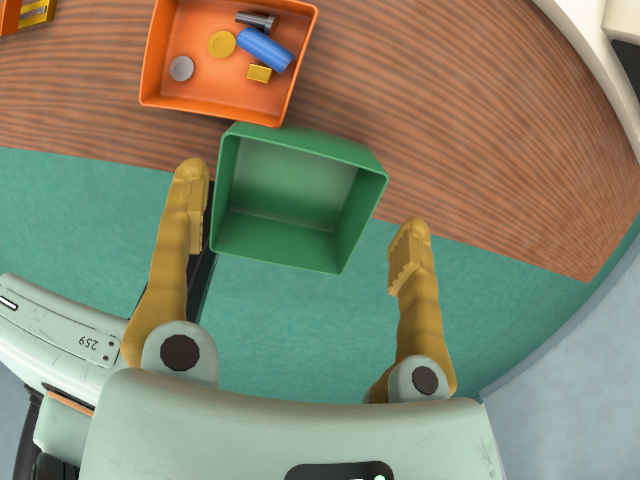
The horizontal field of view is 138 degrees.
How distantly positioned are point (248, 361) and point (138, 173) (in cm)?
179.8

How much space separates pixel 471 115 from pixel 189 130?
1.188 ft

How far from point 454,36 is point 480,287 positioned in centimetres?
193.8

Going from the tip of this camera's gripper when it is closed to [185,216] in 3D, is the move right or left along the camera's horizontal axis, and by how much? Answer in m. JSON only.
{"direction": "left", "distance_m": 0.042}

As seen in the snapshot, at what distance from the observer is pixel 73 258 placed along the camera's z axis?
4.277 ft

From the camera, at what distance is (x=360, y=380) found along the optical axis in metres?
2.570

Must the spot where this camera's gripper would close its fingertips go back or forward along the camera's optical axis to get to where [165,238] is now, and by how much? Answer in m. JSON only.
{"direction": "back", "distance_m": 0.057}

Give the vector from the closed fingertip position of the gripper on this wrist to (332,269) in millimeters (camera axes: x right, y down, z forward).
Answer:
(22, 52, 188)

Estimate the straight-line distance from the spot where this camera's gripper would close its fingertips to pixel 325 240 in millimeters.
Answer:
232

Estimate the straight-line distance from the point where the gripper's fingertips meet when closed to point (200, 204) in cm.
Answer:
5.7

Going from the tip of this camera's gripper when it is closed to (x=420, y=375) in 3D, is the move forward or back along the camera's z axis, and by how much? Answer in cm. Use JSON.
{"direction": "back", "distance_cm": 7.1}

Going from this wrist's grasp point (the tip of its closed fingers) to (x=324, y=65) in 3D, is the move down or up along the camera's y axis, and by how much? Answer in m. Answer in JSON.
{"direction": "up", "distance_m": 0.176}

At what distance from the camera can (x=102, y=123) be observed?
25.0 cm

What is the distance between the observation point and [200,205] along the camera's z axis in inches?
3.65

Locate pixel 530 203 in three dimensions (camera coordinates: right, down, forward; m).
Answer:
(0.387, -0.067, 0.379)

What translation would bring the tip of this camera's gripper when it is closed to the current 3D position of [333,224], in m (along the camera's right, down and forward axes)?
(0.026, -0.006, 0.244)

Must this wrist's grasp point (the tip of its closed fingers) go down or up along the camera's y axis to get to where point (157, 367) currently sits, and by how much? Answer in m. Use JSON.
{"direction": "down", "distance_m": 0.043}

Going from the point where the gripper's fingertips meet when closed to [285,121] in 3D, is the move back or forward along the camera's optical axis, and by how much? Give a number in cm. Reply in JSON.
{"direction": "forward", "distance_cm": 15.2}

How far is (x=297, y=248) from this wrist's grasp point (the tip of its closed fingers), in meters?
0.202

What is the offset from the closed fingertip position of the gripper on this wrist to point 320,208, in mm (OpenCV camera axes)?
(8, -27, 226)
